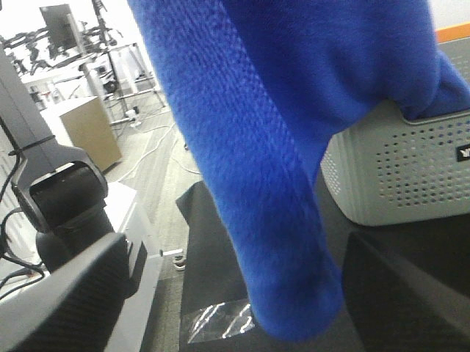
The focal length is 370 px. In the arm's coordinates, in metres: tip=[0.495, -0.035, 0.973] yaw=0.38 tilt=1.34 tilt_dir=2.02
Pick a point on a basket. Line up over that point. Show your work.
Basket: pixel (411, 169)
Spot straight below the gripper: below the image
Error right in the image ~ 0.144 m
Error up in the image ~ 0.215 m
Image right, in the arm's axes = (cos(yaw), sin(yaw)) = (cos(0.38), sin(0.38)) = (0.929, 0.371)
Image up, in the arm's axes = (-sin(yaw), cos(yaw)) = (-0.371, 0.929)
Move = error right * image right + error up * image up = 0.144 * (0.929, 0.371) + 0.215 * (-0.371, 0.929) = (0.054, 0.253) m
New position = tip + move = (0.495, -0.035) + (0.054, 0.253) = (0.549, 0.218) m
Length of the move = sqrt(0.054**2 + 0.253**2) = 0.259 m
Already lined up (within 0.02 m)? 0.259 >= 0.02, so no
